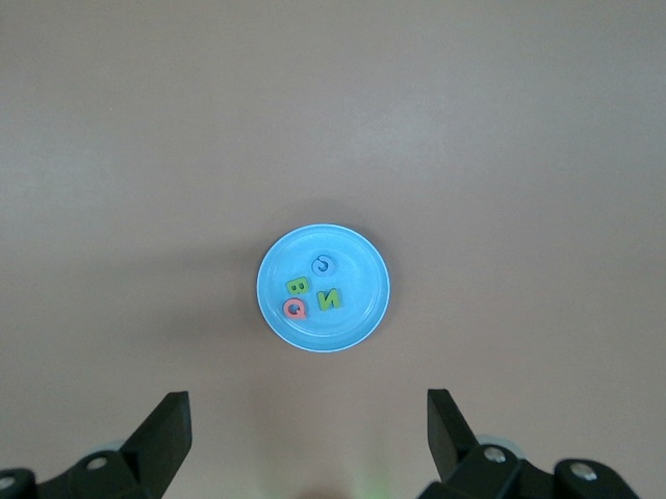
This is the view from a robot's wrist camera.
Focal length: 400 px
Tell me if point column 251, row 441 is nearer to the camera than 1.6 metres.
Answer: Yes.
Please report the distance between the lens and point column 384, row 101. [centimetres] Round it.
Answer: Somewhere near 58 centimetres.
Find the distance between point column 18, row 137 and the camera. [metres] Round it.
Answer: It's roughly 0.59 metres from the lens.
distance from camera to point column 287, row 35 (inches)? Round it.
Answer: Maybe 22 inches.
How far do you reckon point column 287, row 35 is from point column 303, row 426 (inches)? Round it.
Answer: Somewhere around 24 inches.
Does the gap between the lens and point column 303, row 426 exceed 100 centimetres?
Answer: No.
